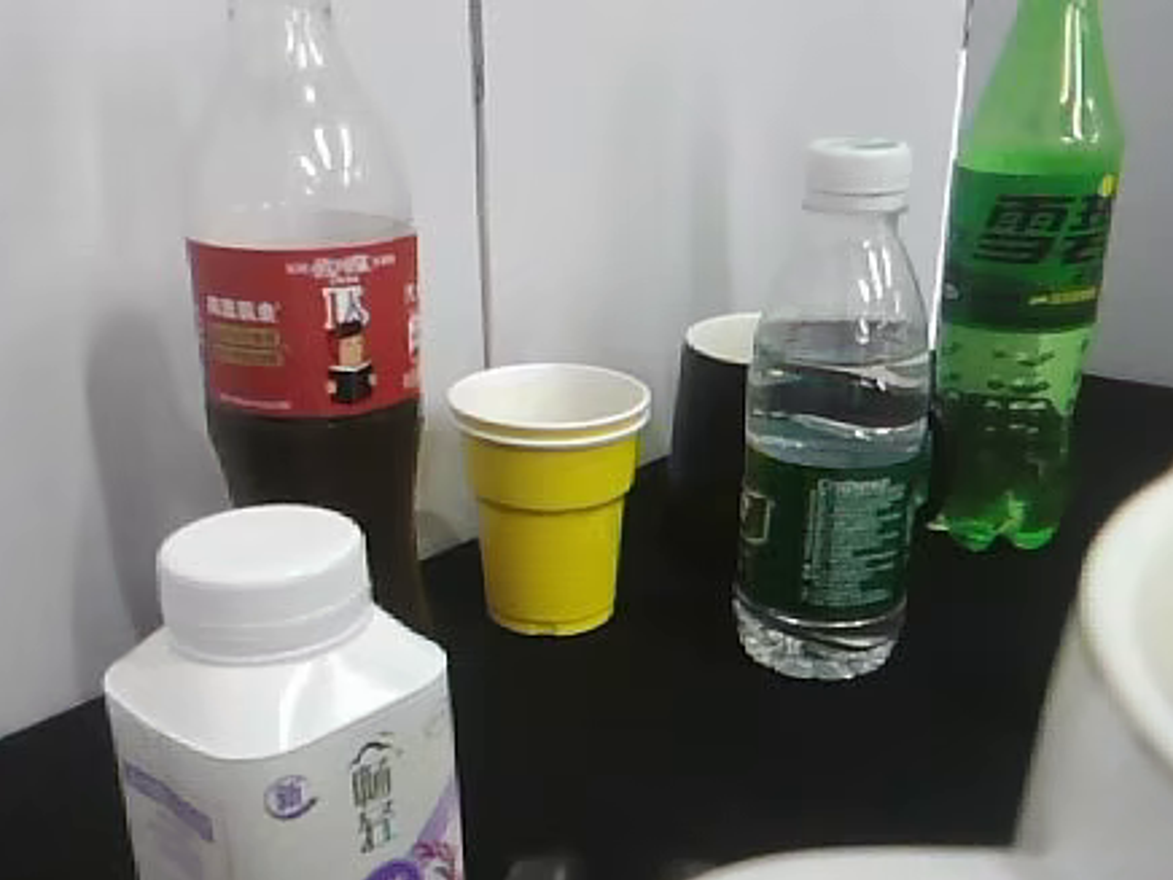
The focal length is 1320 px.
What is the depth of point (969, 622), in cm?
48.9
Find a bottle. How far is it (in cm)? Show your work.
Location: (835, 464)
Endpoints: (821, 675), (855, 141)
Span in pixels = sqrt((855 - 821)**2 + (675 - 141)**2) = 535 px
True span ~ 17.1 cm
Distance = focal length * true span / span in pixels = 1320 * 17.1 / 535 = 42.2 cm
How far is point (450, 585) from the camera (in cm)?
51.8
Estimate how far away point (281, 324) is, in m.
0.352
